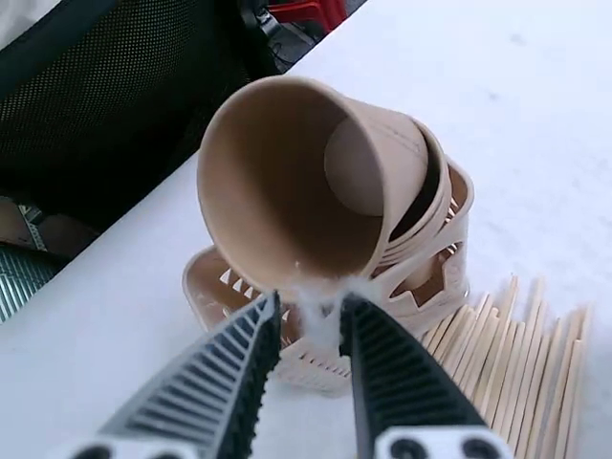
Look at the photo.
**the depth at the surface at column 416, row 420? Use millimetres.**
It's 83 millimetres away.

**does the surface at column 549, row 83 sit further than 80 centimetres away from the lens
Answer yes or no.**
No.

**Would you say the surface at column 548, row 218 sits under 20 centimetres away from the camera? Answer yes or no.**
No.

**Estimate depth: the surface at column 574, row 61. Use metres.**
I'd estimate 0.39 metres.

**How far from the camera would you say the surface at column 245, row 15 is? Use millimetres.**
I'd estimate 611 millimetres.

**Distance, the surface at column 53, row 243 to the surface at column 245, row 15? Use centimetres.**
The distance is about 93 centimetres.

